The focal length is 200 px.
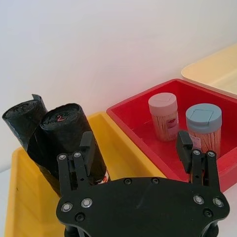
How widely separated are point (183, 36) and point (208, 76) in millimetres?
125

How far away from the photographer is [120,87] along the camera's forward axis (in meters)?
0.48

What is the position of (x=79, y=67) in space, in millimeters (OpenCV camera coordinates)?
(-83, -110, 427)

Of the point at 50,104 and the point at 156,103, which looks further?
the point at 50,104

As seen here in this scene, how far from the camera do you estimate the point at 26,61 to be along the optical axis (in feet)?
1.26

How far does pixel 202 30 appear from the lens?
513 mm

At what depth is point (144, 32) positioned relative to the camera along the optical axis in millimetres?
454

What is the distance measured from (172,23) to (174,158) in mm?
335

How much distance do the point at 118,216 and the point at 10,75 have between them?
377 millimetres

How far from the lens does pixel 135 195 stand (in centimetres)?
10.7

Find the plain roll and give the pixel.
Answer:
(22,123)

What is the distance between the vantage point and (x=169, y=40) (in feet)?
1.59

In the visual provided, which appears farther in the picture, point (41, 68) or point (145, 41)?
point (145, 41)

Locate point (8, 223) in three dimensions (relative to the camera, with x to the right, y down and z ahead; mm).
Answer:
(-131, 125, 240)

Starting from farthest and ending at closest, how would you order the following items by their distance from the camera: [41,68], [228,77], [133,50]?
1. [228,77]
2. [133,50]
3. [41,68]

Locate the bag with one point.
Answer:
(70, 136)

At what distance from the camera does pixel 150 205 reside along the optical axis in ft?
0.33

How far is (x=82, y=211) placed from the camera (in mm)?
101

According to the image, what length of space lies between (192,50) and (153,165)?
1.325 ft
